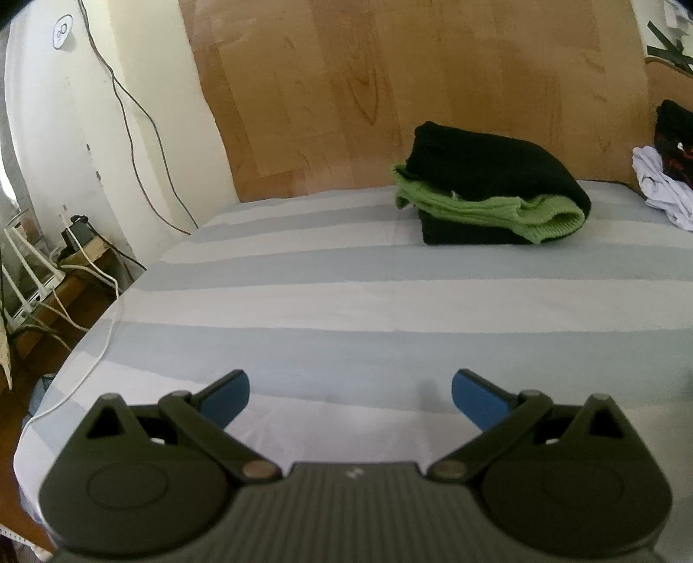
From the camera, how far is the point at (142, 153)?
584 millimetres

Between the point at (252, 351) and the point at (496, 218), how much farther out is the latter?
35 millimetres

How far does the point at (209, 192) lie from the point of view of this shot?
628 millimetres

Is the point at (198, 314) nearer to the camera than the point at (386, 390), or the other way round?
The point at (386, 390)

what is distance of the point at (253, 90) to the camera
473 millimetres

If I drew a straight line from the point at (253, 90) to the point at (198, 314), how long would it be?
424 millimetres

